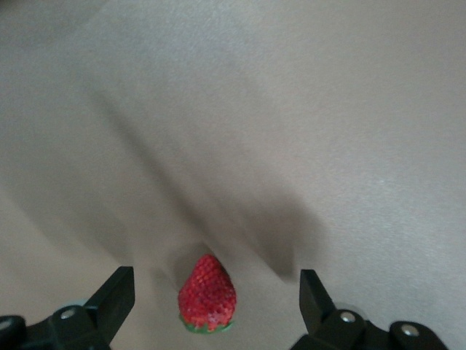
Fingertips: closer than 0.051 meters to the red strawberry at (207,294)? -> yes
